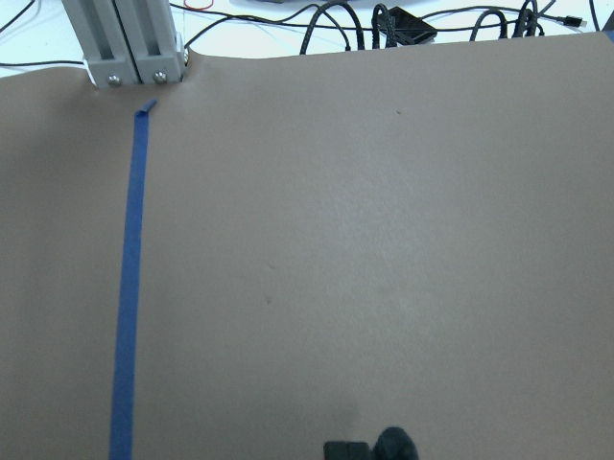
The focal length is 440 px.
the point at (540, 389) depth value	0.216 m
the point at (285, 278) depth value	0.247 m
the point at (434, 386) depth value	0.215 m
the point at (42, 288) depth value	0.240 m
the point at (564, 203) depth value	0.282 m
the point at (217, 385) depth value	0.214 m
